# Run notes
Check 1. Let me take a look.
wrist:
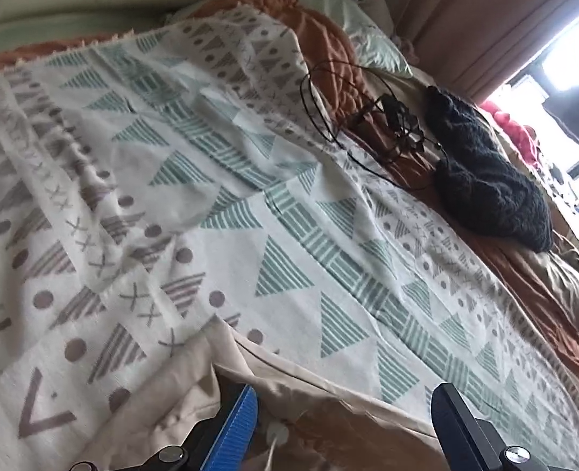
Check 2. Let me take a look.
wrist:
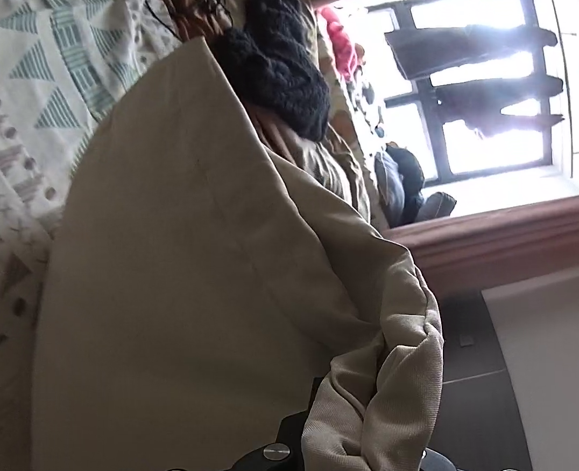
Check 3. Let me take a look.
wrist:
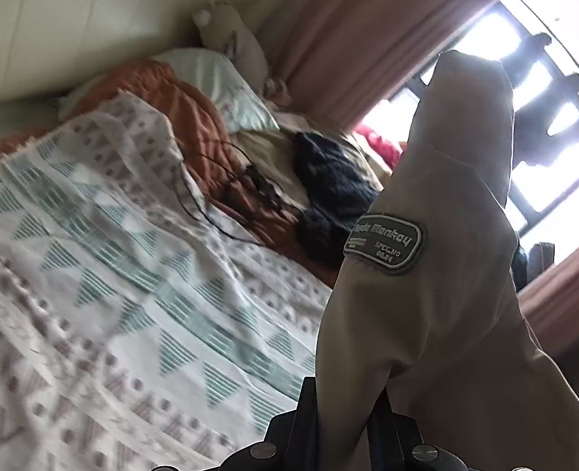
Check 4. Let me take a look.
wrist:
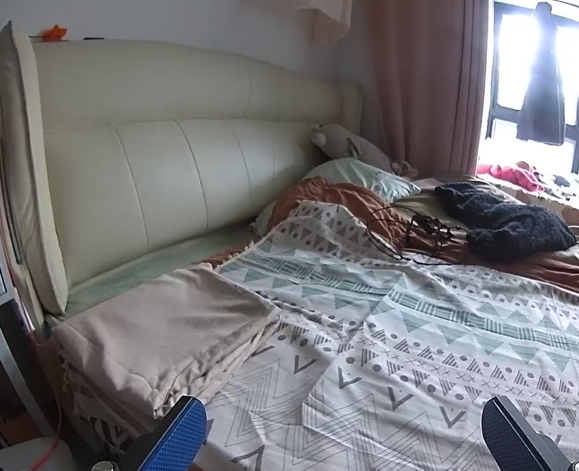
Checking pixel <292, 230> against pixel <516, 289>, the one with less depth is pixel <516, 289>.
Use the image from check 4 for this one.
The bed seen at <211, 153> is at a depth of one hundred centimetres.
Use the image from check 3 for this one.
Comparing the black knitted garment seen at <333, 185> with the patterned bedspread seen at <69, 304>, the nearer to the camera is the patterned bedspread.
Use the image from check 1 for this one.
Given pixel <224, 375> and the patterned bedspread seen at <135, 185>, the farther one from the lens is the patterned bedspread seen at <135, 185>.
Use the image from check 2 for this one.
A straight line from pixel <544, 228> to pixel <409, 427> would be two hundred one centimetres long.
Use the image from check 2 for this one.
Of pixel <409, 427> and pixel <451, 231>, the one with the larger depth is pixel <451, 231>.
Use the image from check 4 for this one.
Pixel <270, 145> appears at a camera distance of one hundred twenty-four centimetres.
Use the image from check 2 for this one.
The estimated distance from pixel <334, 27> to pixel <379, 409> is one hundred seventy-seven centimetres.
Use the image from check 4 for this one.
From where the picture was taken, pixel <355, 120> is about one hundred seventy-nine centimetres away.
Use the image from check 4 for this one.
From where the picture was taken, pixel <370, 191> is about one hundred thirteen centimetres away.
